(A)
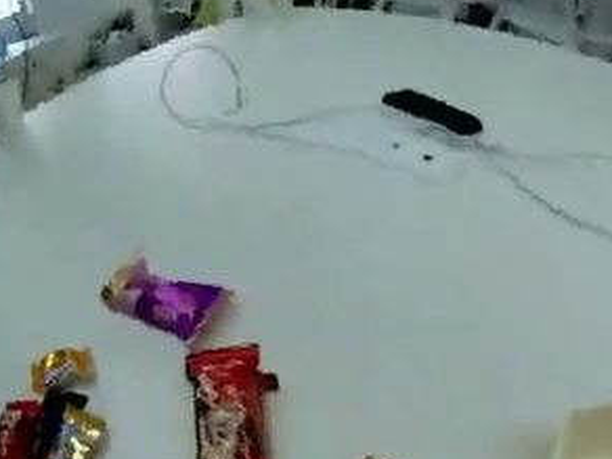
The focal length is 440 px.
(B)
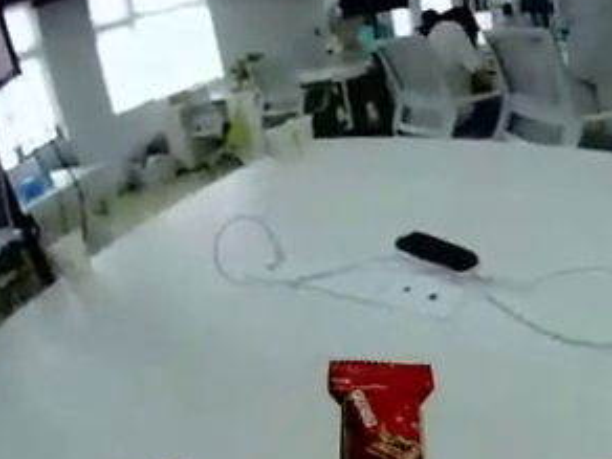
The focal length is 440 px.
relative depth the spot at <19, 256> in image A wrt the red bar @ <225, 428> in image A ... 6.5 in
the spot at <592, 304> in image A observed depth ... 8.6 in
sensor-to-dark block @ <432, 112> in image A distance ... 16.0 in
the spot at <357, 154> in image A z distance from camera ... 14.8 in
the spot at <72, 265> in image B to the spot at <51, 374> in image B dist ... 11.7 in
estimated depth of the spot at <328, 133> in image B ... 151.0 in
